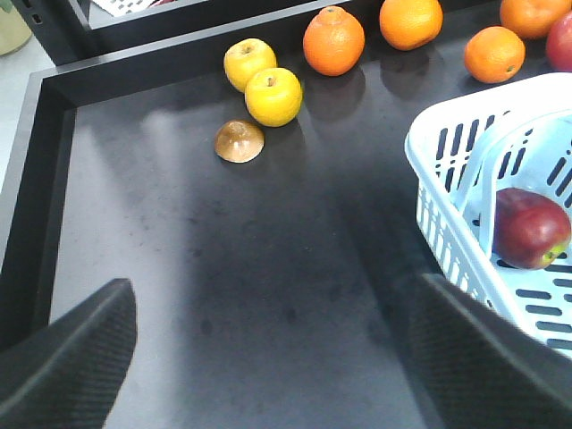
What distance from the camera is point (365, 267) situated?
496 millimetres

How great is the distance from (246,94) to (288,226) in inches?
8.26

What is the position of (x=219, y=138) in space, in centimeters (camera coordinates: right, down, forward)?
(-8.0, -8.1, 62.7)

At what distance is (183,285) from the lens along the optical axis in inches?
20.29

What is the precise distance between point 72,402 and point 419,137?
0.368 meters

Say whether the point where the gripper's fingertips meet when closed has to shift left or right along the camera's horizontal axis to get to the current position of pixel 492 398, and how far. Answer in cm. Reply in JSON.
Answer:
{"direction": "right", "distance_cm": 4.1}

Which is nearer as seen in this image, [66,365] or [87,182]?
[66,365]

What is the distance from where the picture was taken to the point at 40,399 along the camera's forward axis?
0.074 m

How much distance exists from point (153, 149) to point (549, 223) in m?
0.508

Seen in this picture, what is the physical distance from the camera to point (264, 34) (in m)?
0.712

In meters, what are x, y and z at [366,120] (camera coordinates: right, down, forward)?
(0.129, -0.108, 0.631)

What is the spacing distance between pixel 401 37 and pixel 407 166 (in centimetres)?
21.7

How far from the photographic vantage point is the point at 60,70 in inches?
27.51

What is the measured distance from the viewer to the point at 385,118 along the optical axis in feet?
2.061

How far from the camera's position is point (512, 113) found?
290 mm

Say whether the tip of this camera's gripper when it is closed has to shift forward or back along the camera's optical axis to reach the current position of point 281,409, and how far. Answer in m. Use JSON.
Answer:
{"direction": "forward", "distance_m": 0.301}

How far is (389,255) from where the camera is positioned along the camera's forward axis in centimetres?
50.1

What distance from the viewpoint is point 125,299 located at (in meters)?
0.112

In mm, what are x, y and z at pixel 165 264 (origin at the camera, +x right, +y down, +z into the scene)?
(-133, 83, 535)

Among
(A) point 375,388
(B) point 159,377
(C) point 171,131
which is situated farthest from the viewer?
(C) point 171,131

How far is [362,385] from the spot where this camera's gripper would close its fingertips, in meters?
0.349

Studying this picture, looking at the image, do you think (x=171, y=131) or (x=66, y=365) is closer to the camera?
(x=66, y=365)

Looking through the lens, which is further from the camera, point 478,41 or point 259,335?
point 478,41

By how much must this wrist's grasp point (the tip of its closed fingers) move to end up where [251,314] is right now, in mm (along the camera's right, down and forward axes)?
(-27, 98, 362)

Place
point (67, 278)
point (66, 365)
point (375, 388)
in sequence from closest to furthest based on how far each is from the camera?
point (66, 365), point (375, 388), point (67, 278)

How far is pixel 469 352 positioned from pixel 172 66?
707 millimetres

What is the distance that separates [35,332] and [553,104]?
543 millimetres
